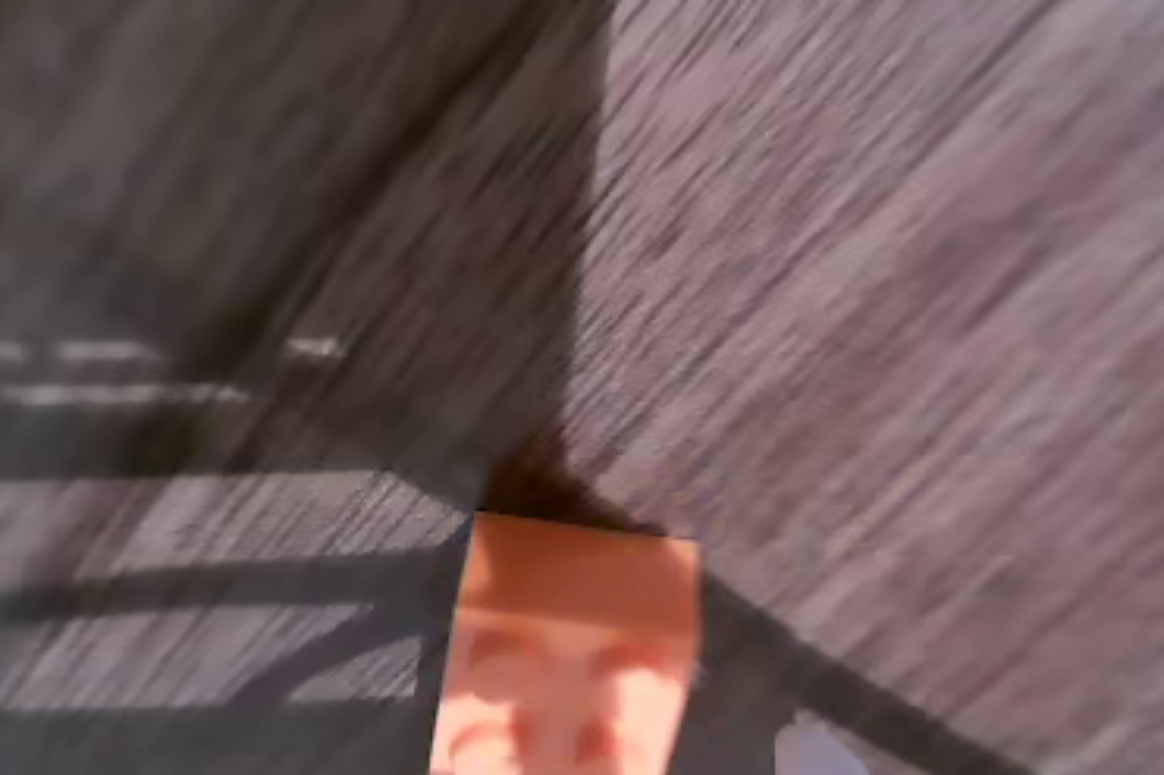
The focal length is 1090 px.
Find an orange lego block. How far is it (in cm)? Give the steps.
Pixel: (575, 619)
Endpoints: (440, 715), (666, 755)
Size in the image = √((666 - 440)² + (755 - 715)²) = 230 px
Actual size ≈ 1.7 cm
Depth = focal length · actual size / size in the image = 1090 · 1.7 / 230 = 8.1 cm
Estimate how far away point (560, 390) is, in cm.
8.3
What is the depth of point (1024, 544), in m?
0.090
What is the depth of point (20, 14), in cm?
7.0
